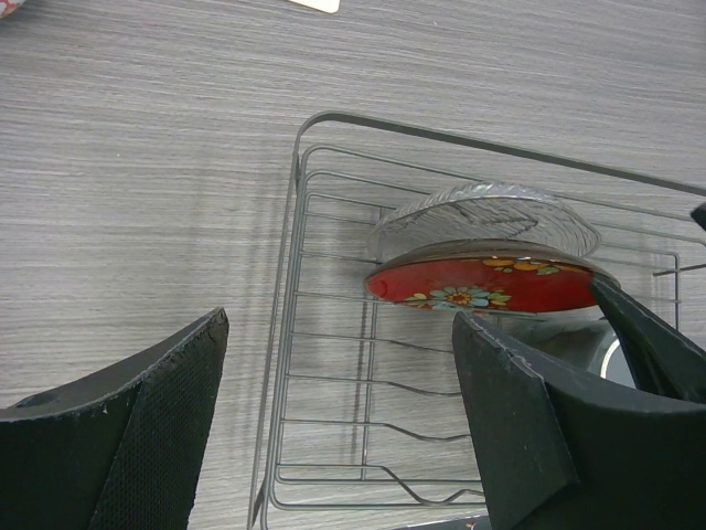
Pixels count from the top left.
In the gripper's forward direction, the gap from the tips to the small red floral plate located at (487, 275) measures 7.5cm.
